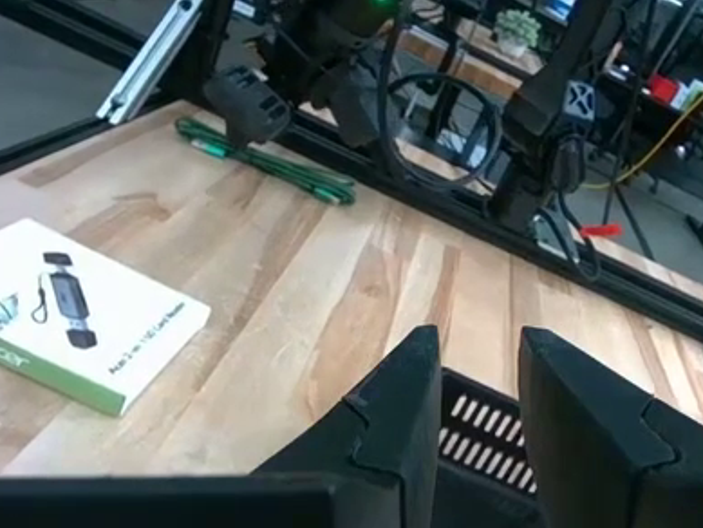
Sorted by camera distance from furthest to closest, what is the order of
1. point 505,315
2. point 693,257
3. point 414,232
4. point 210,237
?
point 693,257, point 414,232, point 505,315, point 210,237

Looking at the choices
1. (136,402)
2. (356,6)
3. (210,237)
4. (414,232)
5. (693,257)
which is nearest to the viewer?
(136,402)

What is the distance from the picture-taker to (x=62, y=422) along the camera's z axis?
0.928 feet

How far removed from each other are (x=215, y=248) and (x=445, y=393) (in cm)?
20.0

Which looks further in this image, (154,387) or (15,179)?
(15,179)

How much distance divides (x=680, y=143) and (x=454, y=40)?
2999mm

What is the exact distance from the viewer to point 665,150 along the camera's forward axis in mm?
3818

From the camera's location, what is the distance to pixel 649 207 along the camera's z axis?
155.41 inches

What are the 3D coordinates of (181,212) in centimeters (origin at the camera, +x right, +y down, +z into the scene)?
(-12.3, -3.8, 45.3)

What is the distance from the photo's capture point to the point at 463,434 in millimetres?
325

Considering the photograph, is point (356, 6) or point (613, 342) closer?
point (356, 6)

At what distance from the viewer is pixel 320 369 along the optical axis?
36.8cm

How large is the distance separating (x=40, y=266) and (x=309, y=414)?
0.16 meters

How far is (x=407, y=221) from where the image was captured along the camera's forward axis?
0.58 meters

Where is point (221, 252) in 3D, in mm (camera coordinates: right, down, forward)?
(-89, -8, 430)

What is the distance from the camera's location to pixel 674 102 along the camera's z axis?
3498 millimetres

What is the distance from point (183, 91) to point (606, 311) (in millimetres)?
479

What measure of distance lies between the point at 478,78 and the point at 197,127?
1.23 m

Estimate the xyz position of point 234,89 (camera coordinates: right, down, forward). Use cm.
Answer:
(-8.0, -12.1, 42.0)

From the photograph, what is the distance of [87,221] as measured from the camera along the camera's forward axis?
0.41m

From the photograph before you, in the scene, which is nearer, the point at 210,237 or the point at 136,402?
the point at 136,402

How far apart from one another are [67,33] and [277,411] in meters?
0.49

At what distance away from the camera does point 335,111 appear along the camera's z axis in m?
0.48
